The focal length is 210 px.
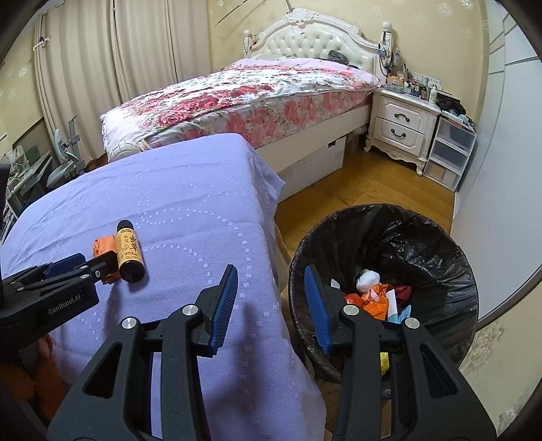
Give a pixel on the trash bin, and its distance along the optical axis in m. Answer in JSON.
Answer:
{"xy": [440, 244], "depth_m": 0.249}

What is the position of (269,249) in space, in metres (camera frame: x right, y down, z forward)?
(-0.002, 0.026, 0.180)

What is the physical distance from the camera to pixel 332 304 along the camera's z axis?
0.08 meters

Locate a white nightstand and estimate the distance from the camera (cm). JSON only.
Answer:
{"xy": [400, 125], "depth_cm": 122.2}

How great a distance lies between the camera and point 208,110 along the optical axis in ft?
1.89

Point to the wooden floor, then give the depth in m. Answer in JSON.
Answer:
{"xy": [355, 183], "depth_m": 1.268}

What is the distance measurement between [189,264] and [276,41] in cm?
264.4

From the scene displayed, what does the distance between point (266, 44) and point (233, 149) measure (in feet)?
8.41

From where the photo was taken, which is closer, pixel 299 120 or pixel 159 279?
pixel 159 279

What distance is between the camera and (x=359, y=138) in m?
1.56

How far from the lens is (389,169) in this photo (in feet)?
4.51

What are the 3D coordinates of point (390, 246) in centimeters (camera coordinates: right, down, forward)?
(19.4, 4.4, 30.0)

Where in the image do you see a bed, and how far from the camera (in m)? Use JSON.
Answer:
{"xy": [244, 92], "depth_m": 0.680}

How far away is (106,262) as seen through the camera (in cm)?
13.3

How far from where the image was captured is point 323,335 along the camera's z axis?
0.07m

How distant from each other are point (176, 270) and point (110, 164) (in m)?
0.35

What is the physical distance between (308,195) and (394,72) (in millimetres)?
1415

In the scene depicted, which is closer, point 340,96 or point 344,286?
point 344,286

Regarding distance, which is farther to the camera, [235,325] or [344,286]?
[344,286]

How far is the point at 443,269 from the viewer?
23.0 centimetres

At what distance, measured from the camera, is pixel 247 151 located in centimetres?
30.2
